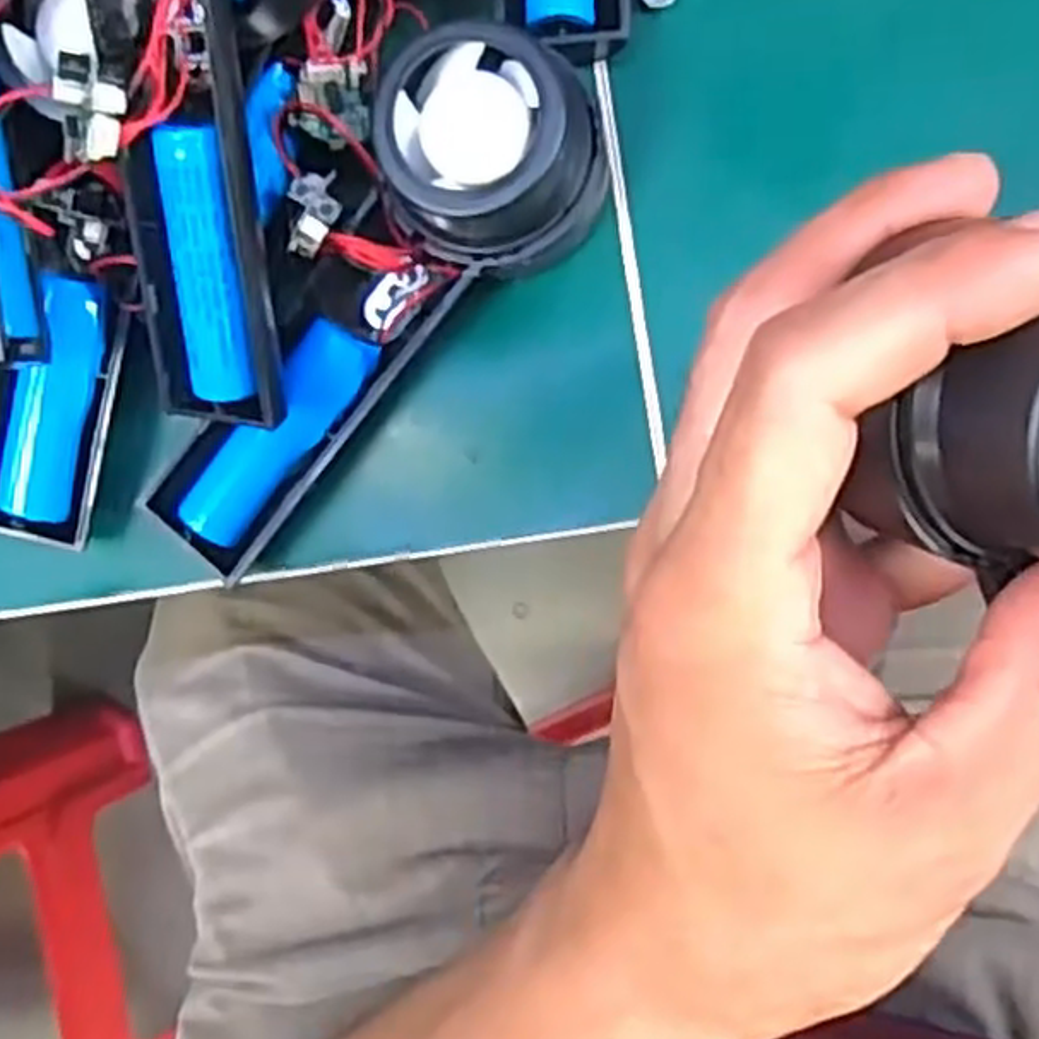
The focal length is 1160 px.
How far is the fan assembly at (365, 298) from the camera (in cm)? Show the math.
Endpoints: (146, 504), (575, 75)
Actual span ≈ 16.1 cm
Apparent span = √((575 - 146)² + (504 - 75)²) = 607 px
Depth = focal length · actual span / apparent span = 1160 · 16.1 / 607 = 30.8 cm
